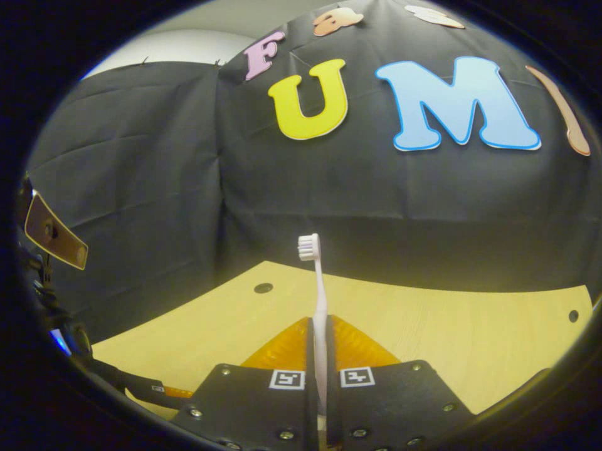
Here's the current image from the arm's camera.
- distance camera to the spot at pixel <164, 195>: 766 mm
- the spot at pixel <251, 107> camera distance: 712 mm
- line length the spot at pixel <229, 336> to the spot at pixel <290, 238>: 445 mm
